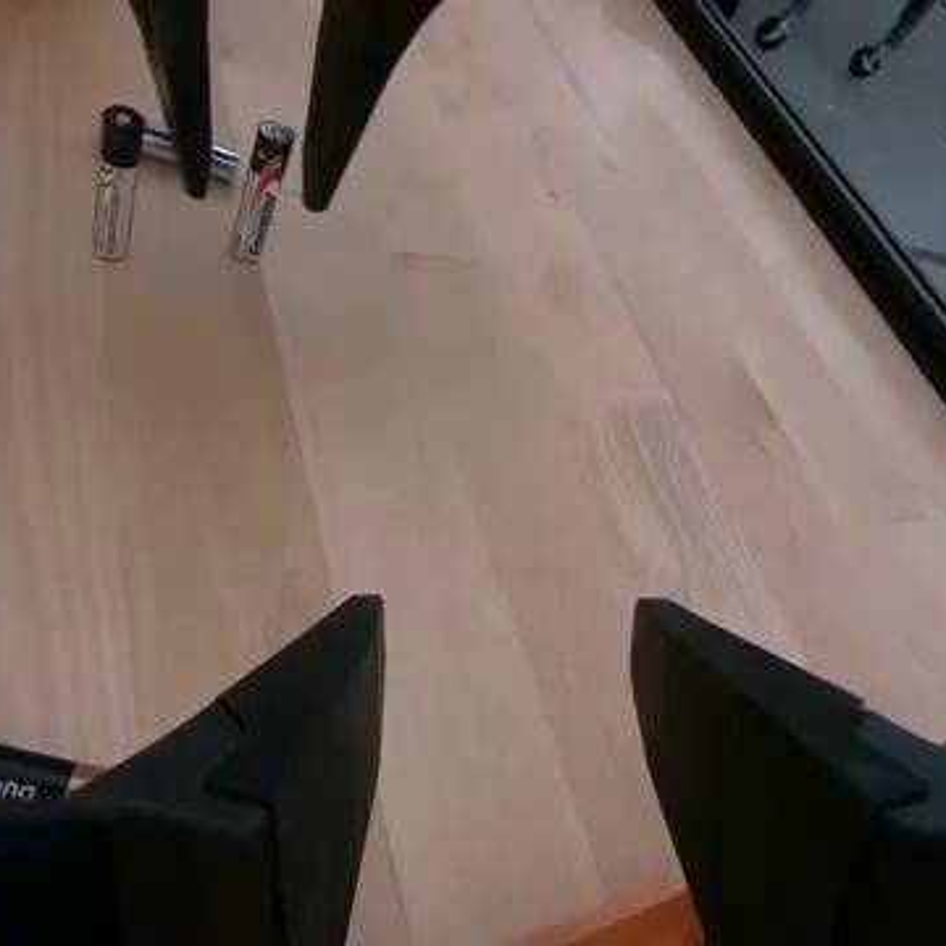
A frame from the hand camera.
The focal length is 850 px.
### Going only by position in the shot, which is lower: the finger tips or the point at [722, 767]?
The point at [722, 767].

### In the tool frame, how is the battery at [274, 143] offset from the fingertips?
Left by 5.3 cm, then up by 5.9 cm, then forward by 14.3 cm.

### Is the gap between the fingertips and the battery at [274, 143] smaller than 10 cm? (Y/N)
N.

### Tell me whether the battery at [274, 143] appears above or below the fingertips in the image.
Above.

